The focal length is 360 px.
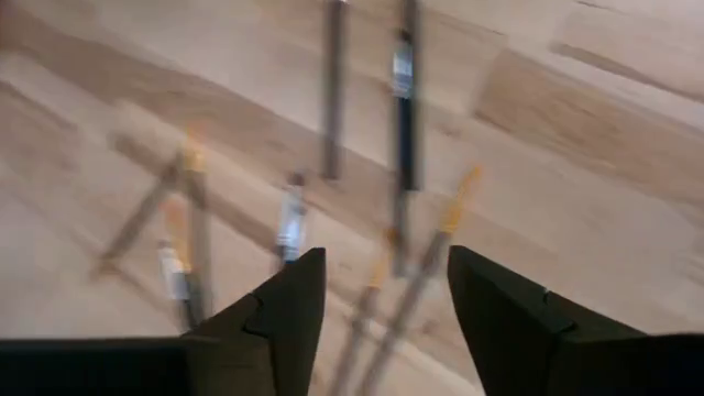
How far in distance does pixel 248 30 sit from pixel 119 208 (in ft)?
0.61

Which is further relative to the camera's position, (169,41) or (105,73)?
(105,73)

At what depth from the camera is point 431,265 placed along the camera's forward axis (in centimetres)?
20.4

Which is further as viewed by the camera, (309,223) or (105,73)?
(105,73)

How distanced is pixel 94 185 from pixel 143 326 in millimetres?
129

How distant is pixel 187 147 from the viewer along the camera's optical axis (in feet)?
0.86

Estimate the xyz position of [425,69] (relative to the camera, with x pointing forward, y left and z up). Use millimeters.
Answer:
(196, -37, 71)

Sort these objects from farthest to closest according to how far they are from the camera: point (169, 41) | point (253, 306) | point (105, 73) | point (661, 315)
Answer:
point (105, 73) → point (169, 41) → point (661, 315) → point (253, 306)

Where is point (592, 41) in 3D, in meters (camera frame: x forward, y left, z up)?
(0.166, -0.111, 0.074)

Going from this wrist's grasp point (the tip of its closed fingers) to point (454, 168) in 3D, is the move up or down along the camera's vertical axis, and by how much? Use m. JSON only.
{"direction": "up", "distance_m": 0.034}

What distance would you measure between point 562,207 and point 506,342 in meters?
0.13

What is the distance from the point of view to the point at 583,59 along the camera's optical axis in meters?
0.17

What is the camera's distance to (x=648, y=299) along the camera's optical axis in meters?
0.17

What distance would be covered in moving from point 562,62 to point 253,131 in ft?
0.61

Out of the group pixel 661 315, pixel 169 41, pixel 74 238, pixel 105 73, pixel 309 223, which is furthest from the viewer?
pixel 74 238

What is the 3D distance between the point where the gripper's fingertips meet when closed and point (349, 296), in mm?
125

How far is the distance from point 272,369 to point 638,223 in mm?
183

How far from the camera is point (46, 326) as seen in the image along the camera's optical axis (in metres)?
0.35

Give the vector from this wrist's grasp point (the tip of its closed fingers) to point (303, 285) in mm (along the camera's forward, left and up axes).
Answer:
(-32, 22, 0)

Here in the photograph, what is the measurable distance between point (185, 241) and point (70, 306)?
17.0cm

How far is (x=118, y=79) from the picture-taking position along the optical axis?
0.931ft

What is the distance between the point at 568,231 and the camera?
177 mm

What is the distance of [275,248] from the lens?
9.55 inches

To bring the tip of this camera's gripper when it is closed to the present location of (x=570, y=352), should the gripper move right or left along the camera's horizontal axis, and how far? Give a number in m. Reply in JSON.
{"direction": "right", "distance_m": 0.022}

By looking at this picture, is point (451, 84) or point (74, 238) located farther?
point (74, 238)

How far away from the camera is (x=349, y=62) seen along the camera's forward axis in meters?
0.21

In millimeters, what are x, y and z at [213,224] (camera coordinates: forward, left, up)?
(261, 106, -20)
